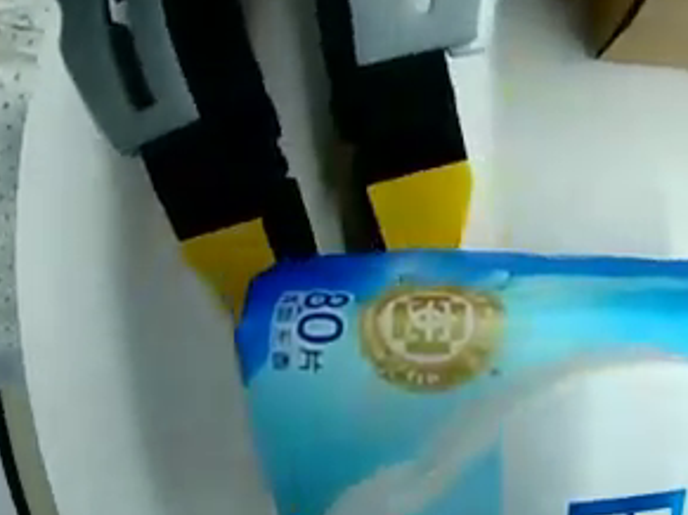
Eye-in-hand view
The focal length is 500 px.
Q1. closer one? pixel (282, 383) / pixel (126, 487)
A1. pixel (282, 383)

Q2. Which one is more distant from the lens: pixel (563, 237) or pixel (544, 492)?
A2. pixel (563, 237)

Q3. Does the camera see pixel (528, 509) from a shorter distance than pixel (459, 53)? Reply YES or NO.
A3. YES

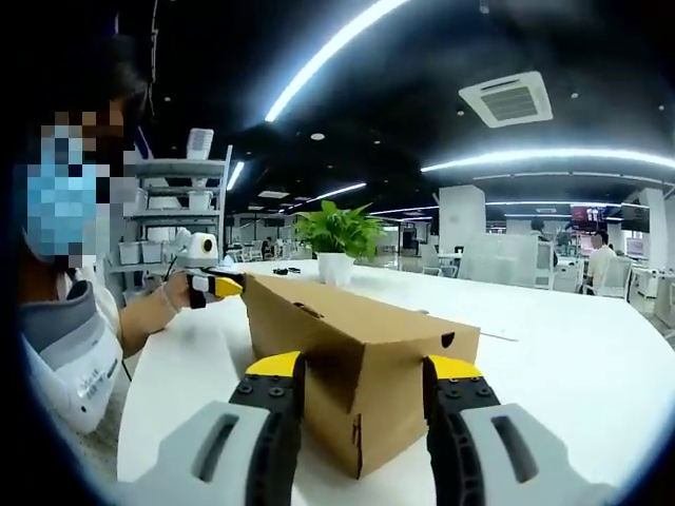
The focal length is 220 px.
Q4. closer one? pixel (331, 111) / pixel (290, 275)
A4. pixel (290, 275)

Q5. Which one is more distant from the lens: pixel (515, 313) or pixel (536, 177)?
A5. pixel (536, 177)

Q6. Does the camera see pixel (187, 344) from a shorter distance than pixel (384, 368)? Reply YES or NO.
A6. NO

